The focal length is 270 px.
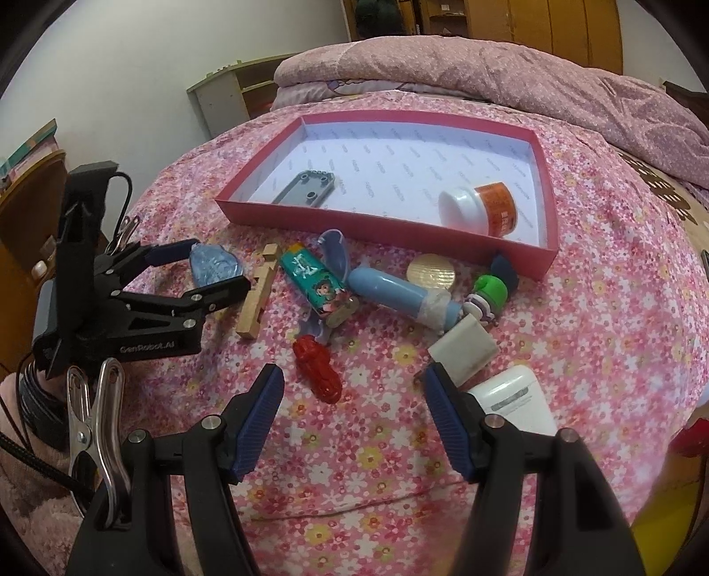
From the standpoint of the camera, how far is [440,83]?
0.542m

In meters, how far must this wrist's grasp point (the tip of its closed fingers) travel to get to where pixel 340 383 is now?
0.023

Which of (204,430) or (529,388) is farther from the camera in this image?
(529,388)

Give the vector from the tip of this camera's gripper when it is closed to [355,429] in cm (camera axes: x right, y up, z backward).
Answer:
(-0.1, -3.3, -0.4)

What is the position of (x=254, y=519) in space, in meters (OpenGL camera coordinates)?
(-0.055, -0.121, -0.105)

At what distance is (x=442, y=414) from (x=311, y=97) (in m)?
0.961

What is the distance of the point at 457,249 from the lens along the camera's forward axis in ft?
0.534

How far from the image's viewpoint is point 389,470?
0.389ft

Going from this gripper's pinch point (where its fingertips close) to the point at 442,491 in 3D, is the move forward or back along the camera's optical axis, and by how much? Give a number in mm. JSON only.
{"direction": "back", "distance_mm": 23}

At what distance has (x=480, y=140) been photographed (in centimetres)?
23.4

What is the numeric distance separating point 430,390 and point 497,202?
0.392 ft

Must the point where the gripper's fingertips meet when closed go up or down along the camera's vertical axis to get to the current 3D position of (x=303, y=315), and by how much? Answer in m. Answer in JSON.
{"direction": "up", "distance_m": 0.025}

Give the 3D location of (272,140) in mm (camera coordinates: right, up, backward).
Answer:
(-95, 181, -265)

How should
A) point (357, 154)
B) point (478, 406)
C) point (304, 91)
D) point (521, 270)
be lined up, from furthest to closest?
point (304, 91) → point (357, 154) → point (521, 270) → point (478, 406)

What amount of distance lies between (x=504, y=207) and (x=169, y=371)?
27.1 cm

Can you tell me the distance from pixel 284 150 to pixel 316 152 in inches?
1.59

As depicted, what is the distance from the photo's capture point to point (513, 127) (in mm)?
203

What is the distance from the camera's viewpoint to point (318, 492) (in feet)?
0.384

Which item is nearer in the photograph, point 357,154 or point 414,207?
point 414,207

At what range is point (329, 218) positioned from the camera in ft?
0.610

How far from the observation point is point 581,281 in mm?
143

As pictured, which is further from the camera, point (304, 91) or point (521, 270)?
point (304, 91)

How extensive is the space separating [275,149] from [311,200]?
0.369 ft

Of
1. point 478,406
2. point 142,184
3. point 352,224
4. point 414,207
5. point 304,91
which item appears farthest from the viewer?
point 142,184

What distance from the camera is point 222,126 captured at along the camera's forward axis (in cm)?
125.8

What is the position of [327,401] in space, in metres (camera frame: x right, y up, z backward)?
(-0.015, -0.057, -0.142)

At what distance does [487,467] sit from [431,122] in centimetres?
30.6
